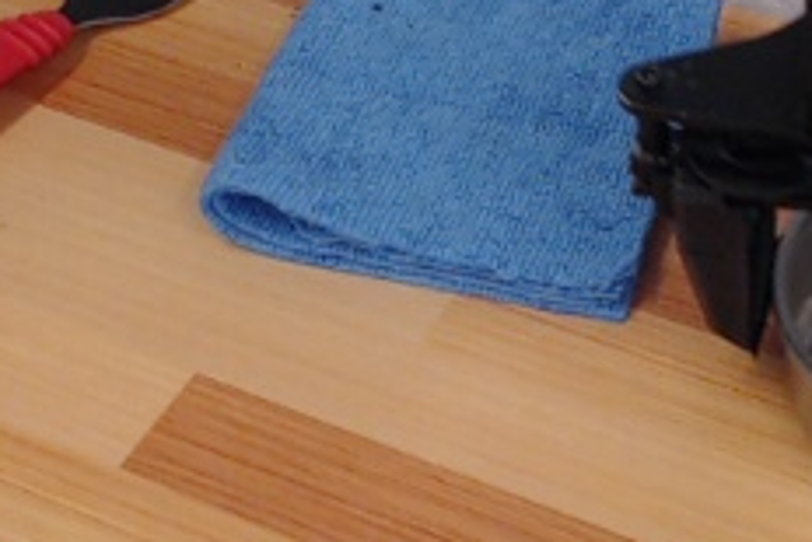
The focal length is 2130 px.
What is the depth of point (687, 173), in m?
0.41
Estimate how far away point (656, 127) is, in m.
0.42
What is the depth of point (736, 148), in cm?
41.9
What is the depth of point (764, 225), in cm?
44.2
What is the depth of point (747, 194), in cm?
41.4
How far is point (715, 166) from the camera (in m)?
0.41
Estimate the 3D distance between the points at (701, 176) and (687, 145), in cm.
0.7
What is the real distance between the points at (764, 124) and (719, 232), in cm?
2.8
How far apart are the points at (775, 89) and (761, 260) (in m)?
0.05
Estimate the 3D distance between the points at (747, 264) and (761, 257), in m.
0.02
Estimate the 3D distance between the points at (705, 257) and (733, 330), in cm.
2.5
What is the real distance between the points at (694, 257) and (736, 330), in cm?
2.5
